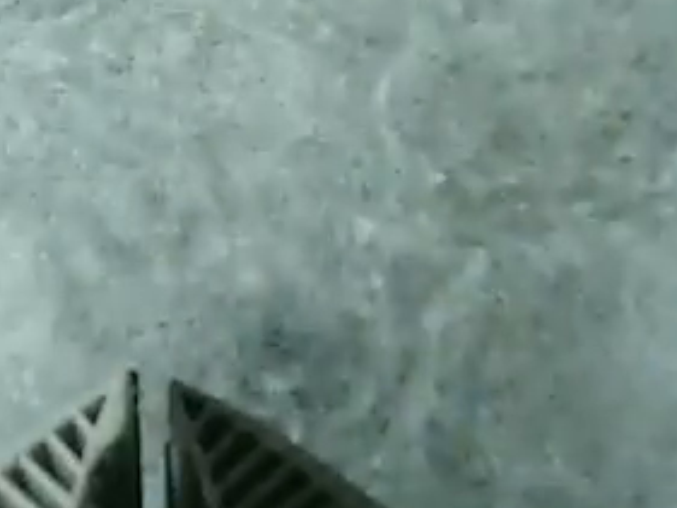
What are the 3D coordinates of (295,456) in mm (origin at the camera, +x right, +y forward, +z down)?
(-5, 115, 22)

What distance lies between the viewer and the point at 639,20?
0.173 meters

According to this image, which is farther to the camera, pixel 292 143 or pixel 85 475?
pixel 292 143

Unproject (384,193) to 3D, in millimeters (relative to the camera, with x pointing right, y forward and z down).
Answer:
(7, 167, -9)

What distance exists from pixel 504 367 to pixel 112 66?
0.077 meters

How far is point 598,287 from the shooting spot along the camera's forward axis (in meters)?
0.165

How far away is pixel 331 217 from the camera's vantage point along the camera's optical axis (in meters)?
0.166

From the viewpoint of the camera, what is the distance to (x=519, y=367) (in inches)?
6.38

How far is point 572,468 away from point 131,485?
0.068m

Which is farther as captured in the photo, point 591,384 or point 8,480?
point 591,384

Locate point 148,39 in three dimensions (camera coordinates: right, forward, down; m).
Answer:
(-0.030, 0.172, -0.034)

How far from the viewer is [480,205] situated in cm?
16.7

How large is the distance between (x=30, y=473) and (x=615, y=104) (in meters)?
0.106

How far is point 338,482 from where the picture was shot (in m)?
0.111

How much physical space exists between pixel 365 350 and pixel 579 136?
46 millimetres

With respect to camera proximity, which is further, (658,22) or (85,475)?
(658,22)

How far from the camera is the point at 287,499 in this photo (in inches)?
4.31

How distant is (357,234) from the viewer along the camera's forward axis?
6.53 inches

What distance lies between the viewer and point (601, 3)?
0.174m

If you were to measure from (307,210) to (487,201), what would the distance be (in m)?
0.027
